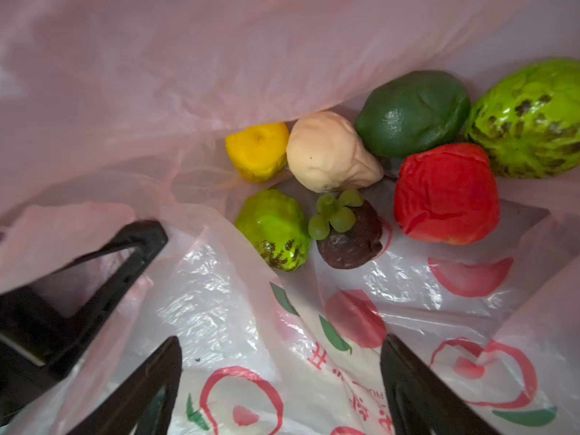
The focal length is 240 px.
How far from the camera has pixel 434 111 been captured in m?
0.180

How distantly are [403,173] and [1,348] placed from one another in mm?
240

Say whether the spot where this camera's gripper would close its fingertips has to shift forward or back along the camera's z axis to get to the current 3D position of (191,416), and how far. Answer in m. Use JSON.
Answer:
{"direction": "forward", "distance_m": 0.057}

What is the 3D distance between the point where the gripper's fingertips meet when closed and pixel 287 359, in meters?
0.101

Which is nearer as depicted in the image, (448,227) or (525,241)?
(448,227)

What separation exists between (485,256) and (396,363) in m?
0.177

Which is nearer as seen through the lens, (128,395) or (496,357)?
(128,395)

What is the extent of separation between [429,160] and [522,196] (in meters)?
0.090

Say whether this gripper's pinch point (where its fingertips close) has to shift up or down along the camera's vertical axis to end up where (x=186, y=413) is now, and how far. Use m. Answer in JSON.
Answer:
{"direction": "down", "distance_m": 0.066}

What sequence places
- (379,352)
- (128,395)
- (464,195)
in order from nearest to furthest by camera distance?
(128,395), (464,195), (379,352)

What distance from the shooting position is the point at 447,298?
0.708 feet

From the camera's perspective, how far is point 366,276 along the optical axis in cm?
23.9

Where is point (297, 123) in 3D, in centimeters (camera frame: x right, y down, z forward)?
(0.6, -7.8, 21.6)

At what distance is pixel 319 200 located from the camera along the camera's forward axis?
0.667 feet

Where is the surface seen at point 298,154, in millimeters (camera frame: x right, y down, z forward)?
(7, -50, 209)

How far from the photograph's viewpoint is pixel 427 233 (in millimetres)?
183

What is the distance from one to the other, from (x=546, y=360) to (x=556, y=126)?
13.1cm

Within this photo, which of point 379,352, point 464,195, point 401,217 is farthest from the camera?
point 379,352

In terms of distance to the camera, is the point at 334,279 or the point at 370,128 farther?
the point at 334,279

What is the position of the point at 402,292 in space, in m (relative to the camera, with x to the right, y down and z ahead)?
(0.101, 0.063, 0.228)

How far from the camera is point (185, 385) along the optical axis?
15.6 centimetres

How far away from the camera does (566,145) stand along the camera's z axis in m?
0.152

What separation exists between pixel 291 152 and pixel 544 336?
0.203m

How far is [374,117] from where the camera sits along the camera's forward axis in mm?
194

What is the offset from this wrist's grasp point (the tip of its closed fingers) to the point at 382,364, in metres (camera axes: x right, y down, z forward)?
(0.042, 0.005, 0.002)

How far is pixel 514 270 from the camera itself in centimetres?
20.3

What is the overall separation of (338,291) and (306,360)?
7.7cm
